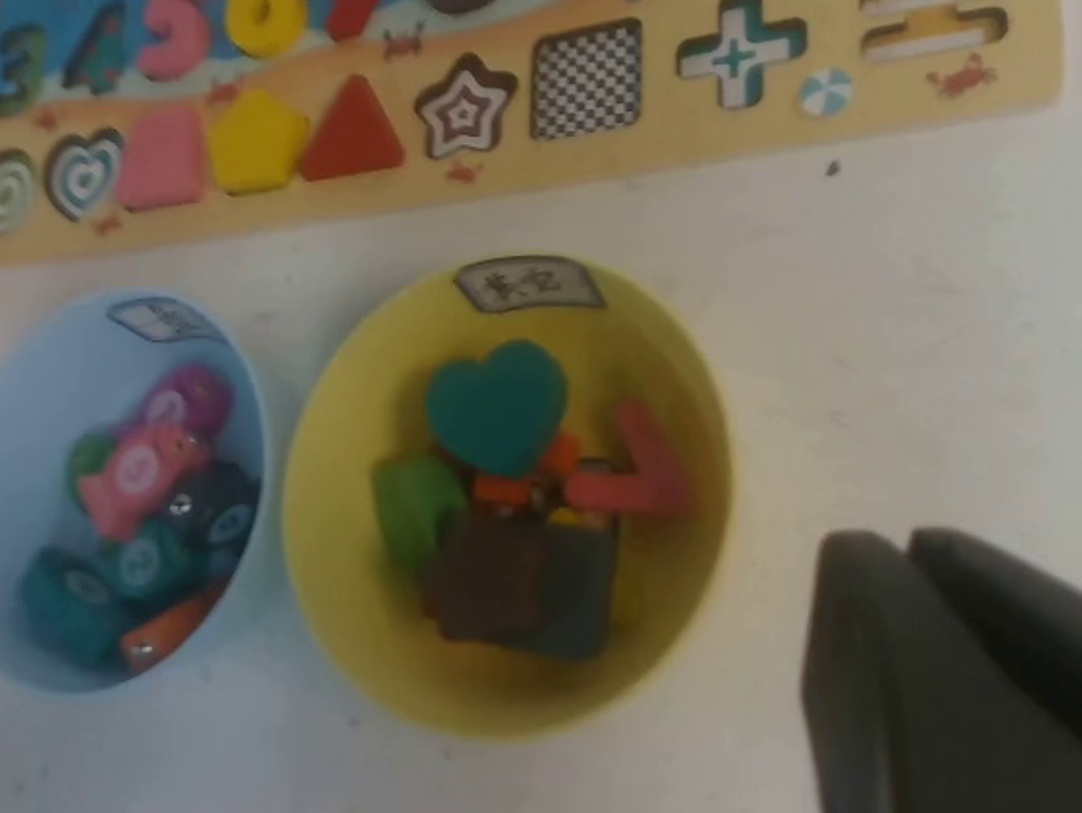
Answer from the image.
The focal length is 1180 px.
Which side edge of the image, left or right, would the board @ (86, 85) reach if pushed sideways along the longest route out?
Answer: right
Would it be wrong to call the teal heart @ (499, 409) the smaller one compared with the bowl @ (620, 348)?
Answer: no
